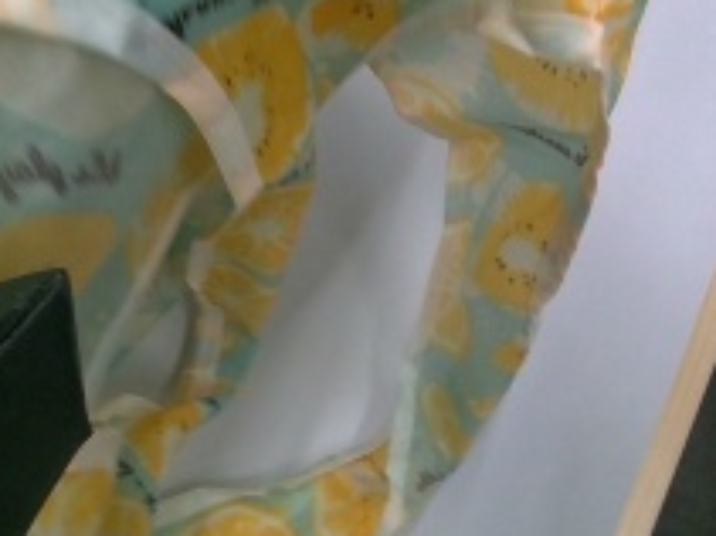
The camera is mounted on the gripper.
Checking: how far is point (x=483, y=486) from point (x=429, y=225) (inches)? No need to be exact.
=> ~4 in
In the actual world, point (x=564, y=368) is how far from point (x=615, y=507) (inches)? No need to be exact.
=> Roughly 2 in.
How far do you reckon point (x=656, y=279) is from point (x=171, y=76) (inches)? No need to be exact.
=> Straight line: 10 in.
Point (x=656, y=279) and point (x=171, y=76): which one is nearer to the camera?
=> point (x=171, y=76)
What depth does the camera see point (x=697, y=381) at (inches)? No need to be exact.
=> The depth is 12 in.
